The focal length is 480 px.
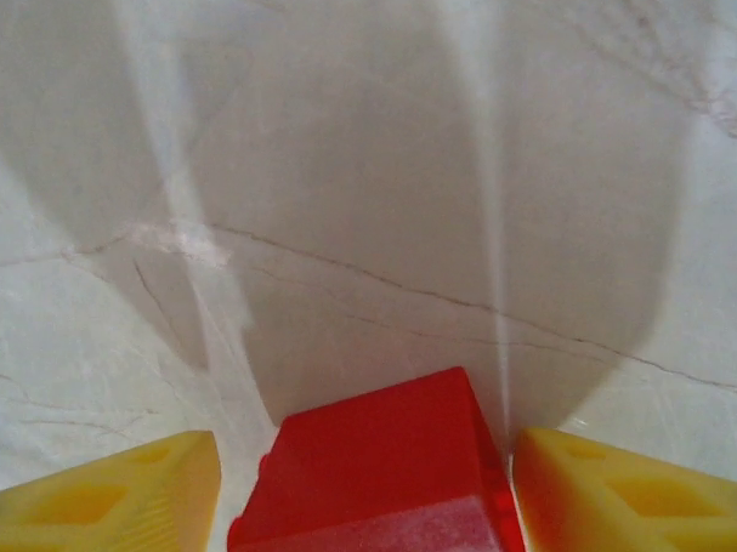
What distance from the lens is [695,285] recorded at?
8.0cm

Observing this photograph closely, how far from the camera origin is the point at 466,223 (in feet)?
0.264

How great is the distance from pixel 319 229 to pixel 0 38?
63mm

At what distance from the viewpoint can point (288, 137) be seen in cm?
7.9

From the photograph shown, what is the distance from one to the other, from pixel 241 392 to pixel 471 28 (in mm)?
78

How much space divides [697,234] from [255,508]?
8.3cm

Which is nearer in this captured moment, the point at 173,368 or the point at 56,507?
the point at 56,507

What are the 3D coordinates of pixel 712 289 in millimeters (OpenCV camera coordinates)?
(57, 2, 80)

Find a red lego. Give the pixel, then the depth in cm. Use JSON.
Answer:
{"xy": [381, 479], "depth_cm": 7.0}

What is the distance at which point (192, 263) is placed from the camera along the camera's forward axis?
0.290 ft

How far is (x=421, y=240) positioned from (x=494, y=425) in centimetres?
4.0

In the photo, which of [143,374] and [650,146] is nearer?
[650,146]

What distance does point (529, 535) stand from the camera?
0.086 meters

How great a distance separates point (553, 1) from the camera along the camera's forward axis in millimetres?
69

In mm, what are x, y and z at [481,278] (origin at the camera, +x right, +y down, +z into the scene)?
(20, 0, 83)

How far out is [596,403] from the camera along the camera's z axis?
89 mm

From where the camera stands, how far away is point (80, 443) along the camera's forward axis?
106 mm

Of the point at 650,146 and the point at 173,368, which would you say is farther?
the point at 173,368
